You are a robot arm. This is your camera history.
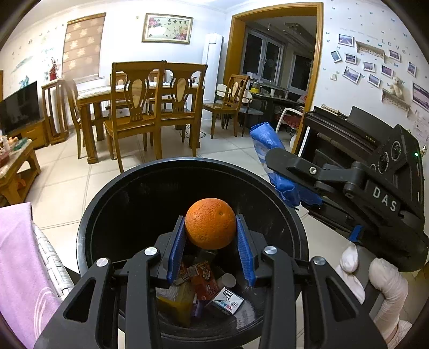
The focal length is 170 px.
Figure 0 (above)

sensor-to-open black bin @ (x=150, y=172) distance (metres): 0.27
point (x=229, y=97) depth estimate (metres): 2.74
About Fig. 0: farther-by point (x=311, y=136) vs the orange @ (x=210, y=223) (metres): 1.54
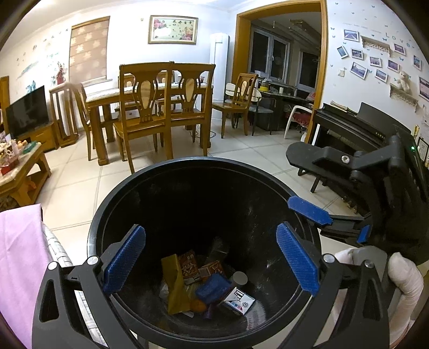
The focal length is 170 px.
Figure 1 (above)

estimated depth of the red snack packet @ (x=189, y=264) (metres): 0.36
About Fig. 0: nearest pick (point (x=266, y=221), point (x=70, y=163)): point (x=266, y=221)
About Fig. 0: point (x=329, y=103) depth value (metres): 1.62
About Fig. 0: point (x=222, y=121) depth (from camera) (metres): 3.07
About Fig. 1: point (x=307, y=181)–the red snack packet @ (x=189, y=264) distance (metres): 1.83
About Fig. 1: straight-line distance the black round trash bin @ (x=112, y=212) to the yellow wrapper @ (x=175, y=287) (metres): 0.22
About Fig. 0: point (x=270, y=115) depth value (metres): 3.14
